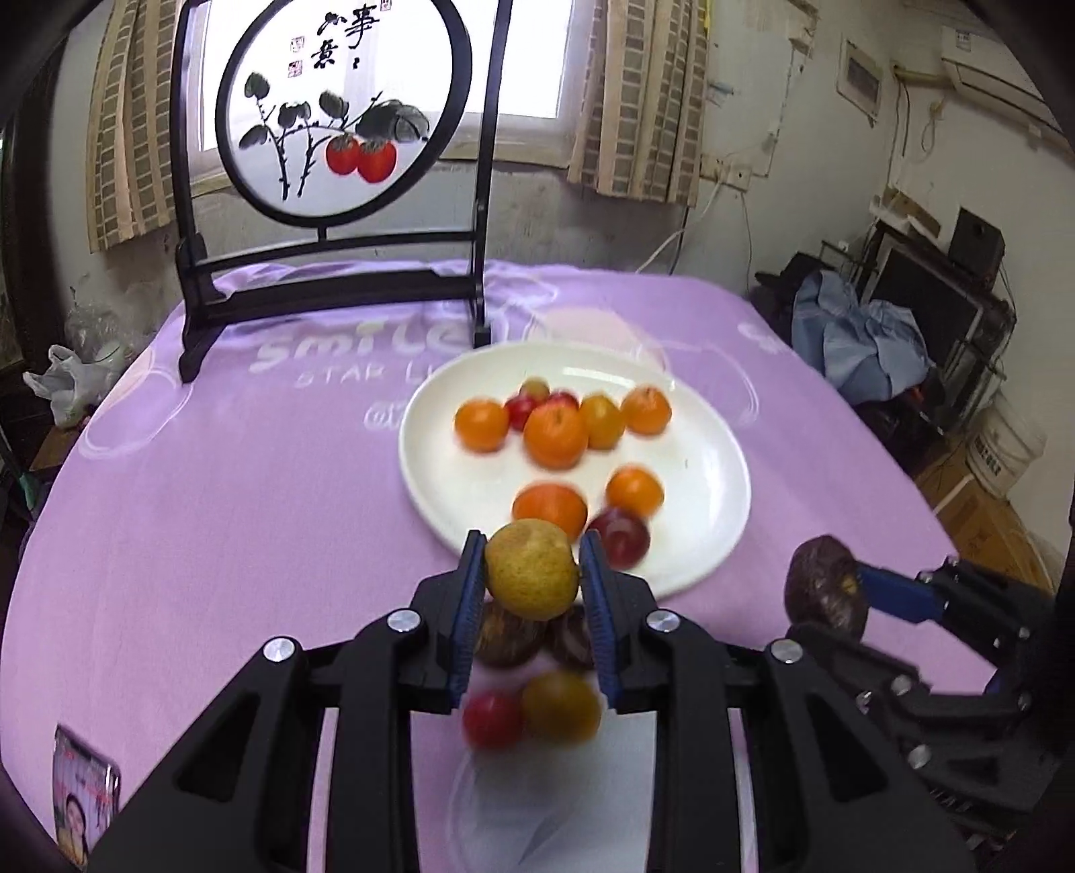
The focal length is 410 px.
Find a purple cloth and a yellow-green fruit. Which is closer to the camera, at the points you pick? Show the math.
Purple cloth: pixel (222, 514), depth ≈ 23.0 cm
Yellow-green fruit: pixel (531, 565), depth ≈ 10.4 cm
Compare the depths: 10.4 < 23.0
Answer: yellow-green fruit
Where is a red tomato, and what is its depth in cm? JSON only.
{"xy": [494, 722], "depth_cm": 15.6}
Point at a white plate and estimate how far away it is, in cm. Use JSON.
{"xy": [461, 492], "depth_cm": 27.1}
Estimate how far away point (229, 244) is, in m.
0.784
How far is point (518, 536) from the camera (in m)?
0.110
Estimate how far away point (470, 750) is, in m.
0.160
